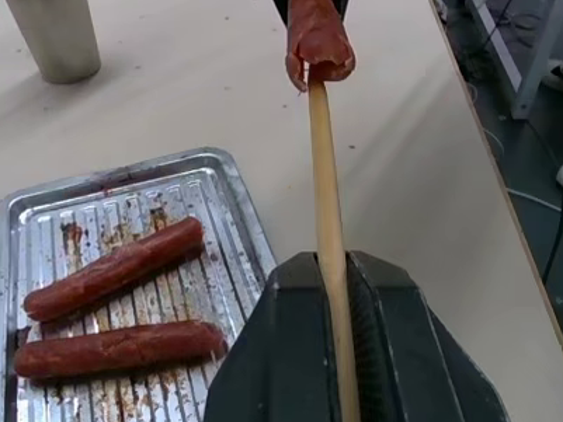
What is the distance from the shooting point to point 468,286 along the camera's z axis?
0.902ft

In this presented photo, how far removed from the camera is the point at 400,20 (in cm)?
48.8

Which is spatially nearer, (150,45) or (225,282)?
(225,282)

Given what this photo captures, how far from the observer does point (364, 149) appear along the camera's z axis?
0.35 metres

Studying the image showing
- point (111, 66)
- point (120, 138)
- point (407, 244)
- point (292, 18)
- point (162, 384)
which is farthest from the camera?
point (111, 66)

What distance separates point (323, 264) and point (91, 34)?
0.40 metres

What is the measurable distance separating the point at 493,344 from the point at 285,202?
0.441 ft

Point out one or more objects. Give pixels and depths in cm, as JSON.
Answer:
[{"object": "thin pale wooden skewer", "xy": [327, 212], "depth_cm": 10.2}]

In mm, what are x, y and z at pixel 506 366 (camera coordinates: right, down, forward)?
(100, 70, 242)

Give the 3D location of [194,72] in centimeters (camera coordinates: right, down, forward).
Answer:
(-6.8, -10.8, 43.5)

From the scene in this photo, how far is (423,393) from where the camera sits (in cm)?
6.2

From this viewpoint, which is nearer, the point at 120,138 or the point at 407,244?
the point at 407,244

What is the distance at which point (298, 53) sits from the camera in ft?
0.45

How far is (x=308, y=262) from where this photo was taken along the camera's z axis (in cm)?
8.7

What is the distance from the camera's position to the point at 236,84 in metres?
0.42

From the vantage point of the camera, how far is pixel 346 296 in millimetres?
85

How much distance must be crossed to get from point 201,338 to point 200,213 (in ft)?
0.30
